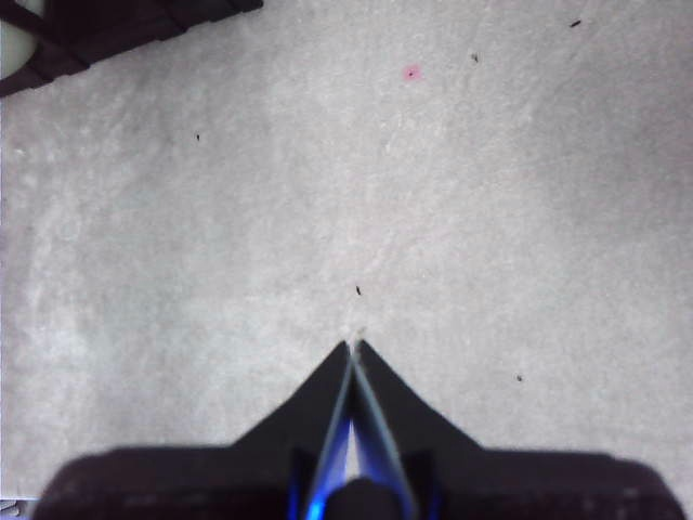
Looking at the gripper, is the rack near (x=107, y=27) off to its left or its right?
left
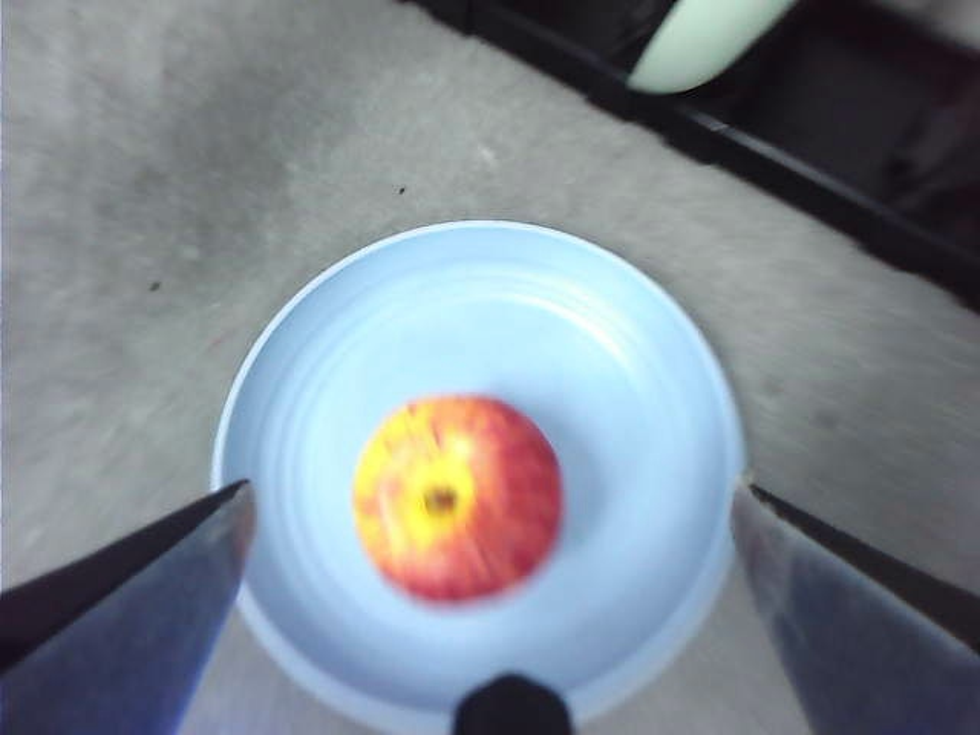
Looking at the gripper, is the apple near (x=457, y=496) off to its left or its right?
left
